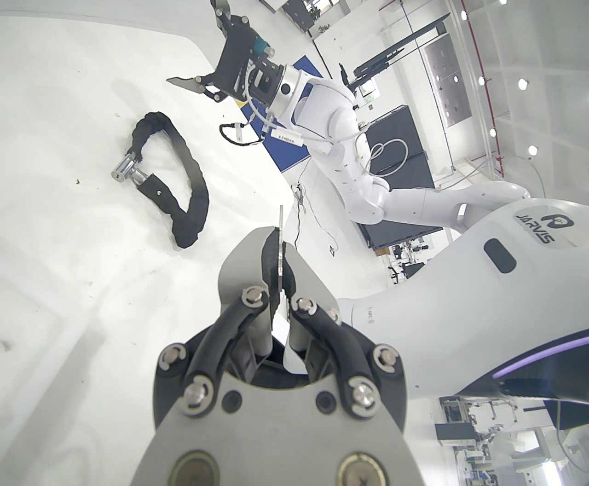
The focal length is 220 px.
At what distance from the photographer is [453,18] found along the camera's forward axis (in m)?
3.610

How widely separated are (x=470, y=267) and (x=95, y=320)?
52.9 centimetres

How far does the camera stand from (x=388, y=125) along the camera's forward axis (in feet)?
9.212

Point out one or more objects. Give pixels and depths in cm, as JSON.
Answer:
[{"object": "cylinder", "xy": [124, 169], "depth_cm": 31.3}, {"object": "sleeve", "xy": [193, 222], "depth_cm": 37.1}]

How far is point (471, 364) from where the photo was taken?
31.8 cm

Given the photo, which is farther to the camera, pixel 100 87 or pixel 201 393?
pixel 100 87

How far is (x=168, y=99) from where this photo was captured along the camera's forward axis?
1.496ft

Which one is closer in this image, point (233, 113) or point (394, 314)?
point (394, 314)

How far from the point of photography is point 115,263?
274mm

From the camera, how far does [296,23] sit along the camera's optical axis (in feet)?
16.279

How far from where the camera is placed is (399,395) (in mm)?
62

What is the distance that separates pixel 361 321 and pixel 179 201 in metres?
0.411

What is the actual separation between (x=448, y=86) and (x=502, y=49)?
108.8cm

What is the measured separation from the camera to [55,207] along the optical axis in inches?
9.37

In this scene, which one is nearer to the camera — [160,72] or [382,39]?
[160,72]

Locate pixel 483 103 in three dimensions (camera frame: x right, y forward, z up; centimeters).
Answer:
(428.3, 428.0, 302.0)

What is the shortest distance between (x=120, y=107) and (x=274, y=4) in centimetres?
647.9

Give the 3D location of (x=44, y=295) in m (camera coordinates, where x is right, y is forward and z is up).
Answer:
(-0.241, 0.206, -0.049)
